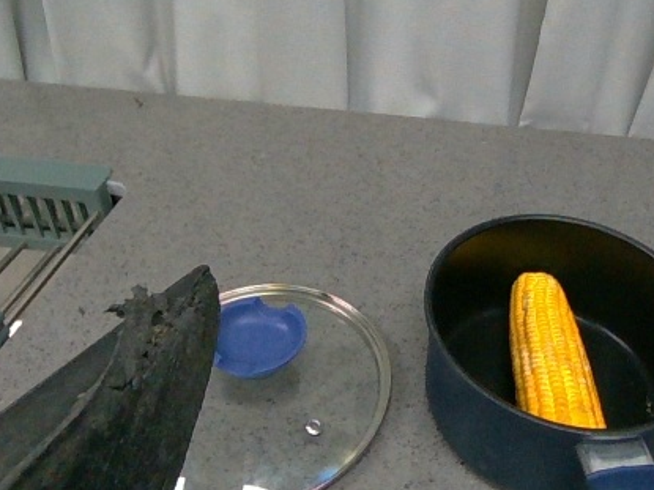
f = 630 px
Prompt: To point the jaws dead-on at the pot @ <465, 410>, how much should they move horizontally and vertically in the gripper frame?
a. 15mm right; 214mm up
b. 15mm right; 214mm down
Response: b

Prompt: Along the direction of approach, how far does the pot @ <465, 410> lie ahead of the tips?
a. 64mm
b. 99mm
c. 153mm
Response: c

